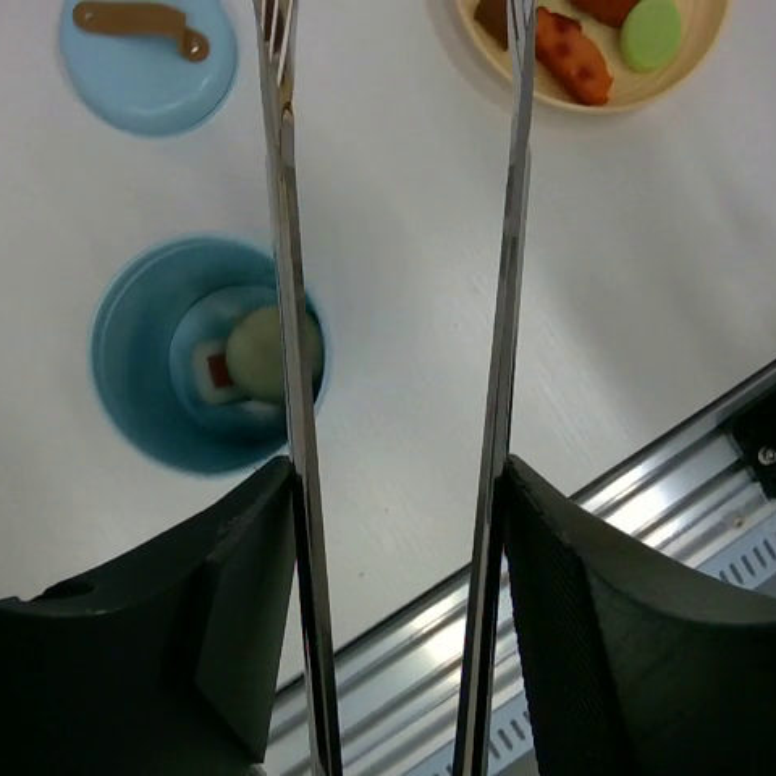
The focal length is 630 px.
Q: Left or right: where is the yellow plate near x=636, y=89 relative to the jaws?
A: From what I can see, right.
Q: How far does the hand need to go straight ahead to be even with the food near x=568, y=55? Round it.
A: Still 14 in.
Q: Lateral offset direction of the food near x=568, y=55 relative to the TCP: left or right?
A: I'm going with right.
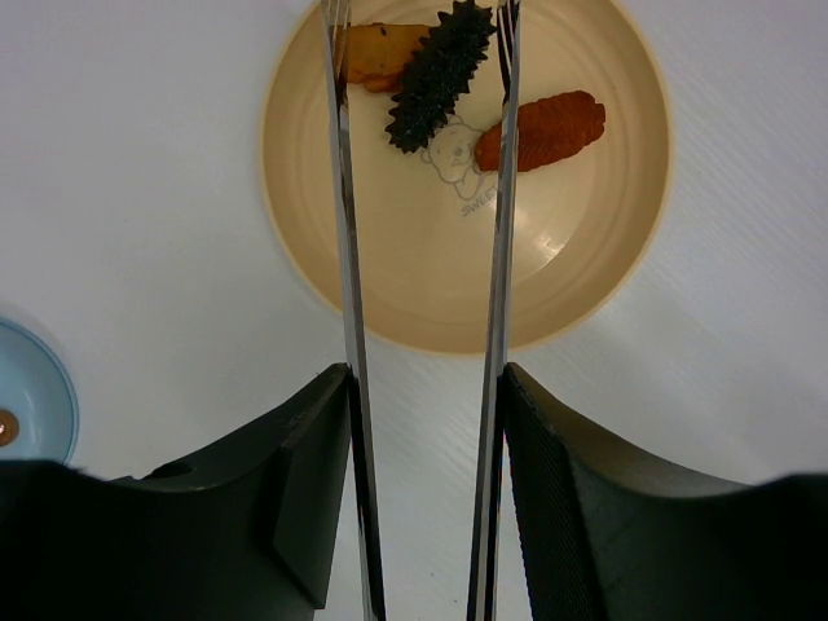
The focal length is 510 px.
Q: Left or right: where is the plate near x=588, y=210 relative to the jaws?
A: From what I can see, right.
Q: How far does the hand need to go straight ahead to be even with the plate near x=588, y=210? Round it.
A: Still 5 in.
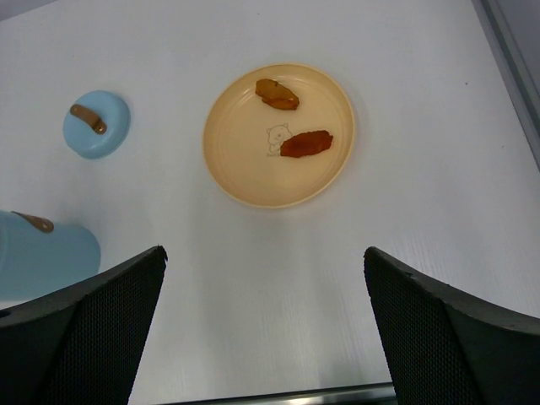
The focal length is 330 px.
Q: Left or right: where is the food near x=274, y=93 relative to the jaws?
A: From what I can see, right.
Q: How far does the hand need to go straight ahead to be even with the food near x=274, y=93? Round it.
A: Still 13 in.
